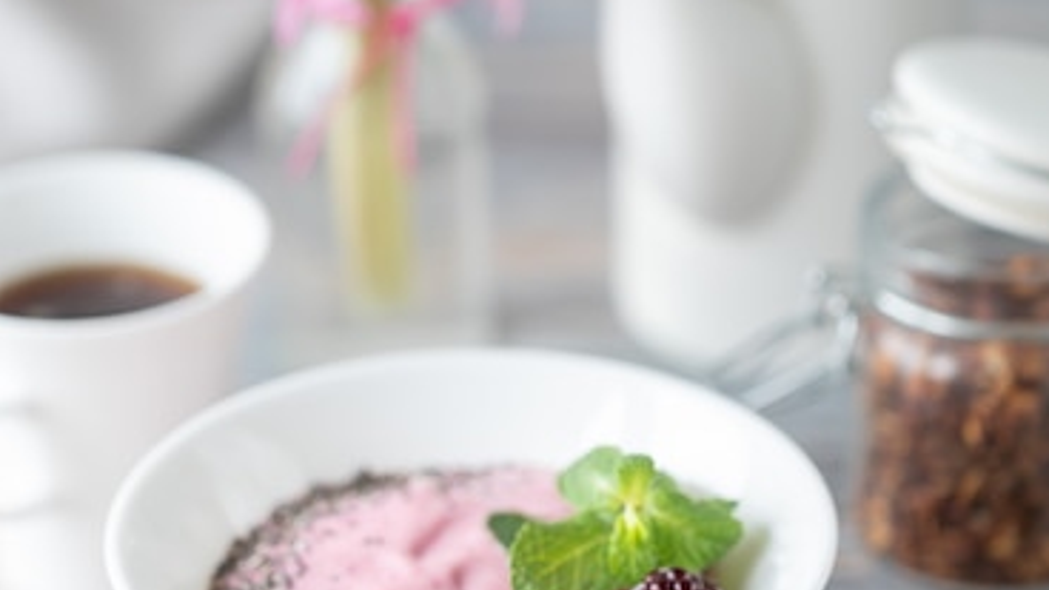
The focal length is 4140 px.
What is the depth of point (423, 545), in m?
0.823
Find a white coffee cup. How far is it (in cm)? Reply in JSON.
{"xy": [84, 369], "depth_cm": 87.6}
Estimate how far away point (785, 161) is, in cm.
95.8
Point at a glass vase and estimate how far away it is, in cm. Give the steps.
Location: (374, 192)
Opposite edges: (354, 29), (380, 349)
Span in pixels = √((380 − 354)² + (349 − 29)²) = 321 px
Real span ≈ 7.7 cm
Depth = focal length × real span / span in pixels = 4140 × 7.7 / 321 = 99.3 cm
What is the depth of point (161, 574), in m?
0.801
